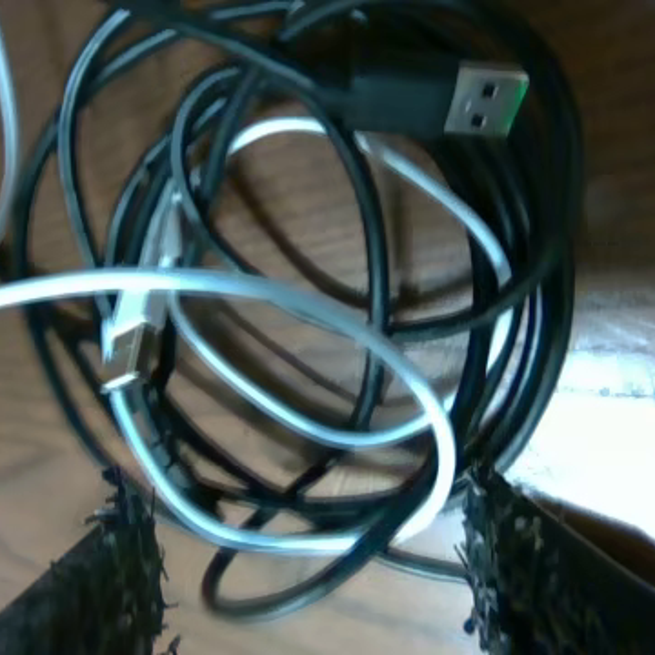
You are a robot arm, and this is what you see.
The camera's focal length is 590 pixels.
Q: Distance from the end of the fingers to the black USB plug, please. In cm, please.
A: 7.8 cm
